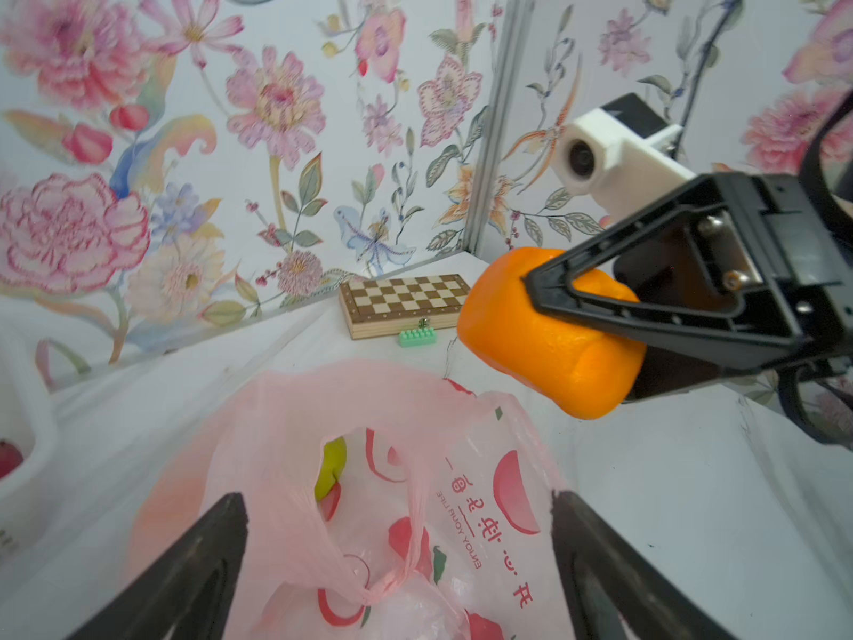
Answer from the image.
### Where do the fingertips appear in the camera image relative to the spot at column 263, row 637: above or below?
above

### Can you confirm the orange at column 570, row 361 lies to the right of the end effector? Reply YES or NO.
YES

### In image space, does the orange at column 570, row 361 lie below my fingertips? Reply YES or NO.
NO

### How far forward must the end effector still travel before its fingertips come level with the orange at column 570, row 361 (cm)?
4.4 centimeters

